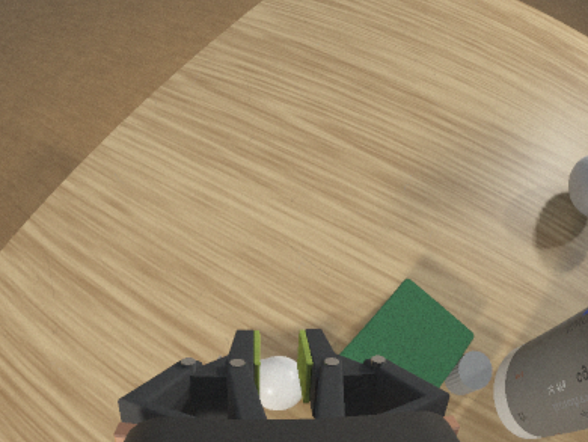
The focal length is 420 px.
Input: From fingertips to the sponge, what's the distance in centimeters? Number only.
Output: 11.5
Input: left/right + up/down from the tool axis to the cap
Answer in centimeters. Number only. Use signs: + is right and down.
Output: (+12.0, +5.5)
Input: side-to-side offset of point (207, 224) from fingertips
Answer in centimeters. Number only. Count right as positive.
Output: -4.3
